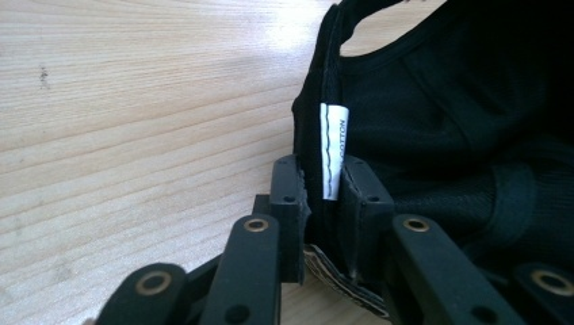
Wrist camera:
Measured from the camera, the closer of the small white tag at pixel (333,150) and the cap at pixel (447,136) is the small white tag.
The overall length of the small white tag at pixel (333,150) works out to 2.9 centimeters.
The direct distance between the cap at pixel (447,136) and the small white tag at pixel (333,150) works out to 6.8 centimeters.
